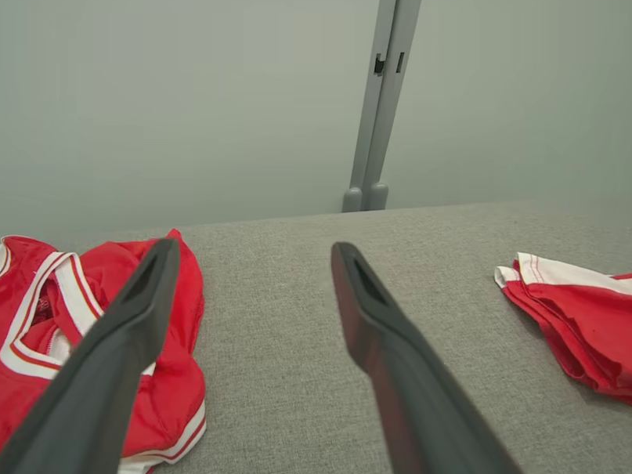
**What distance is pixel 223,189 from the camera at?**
0.658 metres

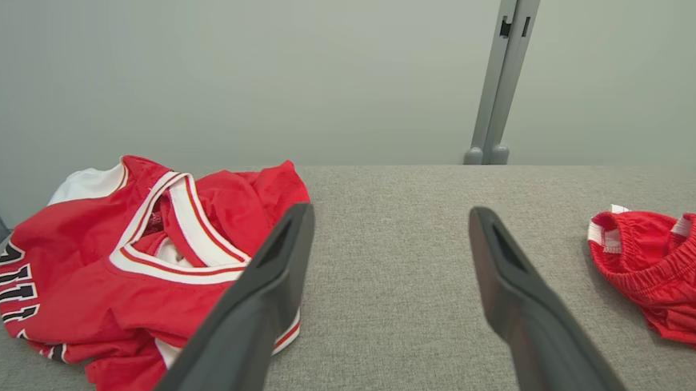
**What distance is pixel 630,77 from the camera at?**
0.623 metres

